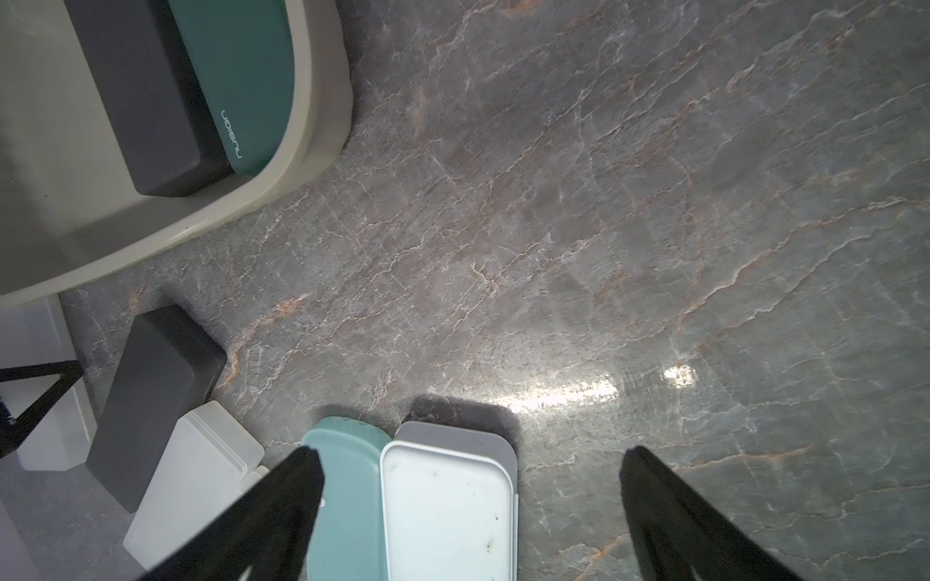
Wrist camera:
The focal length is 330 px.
The separation between the fingertips and the teal case at x=234, y=33 measures 9.3 in.
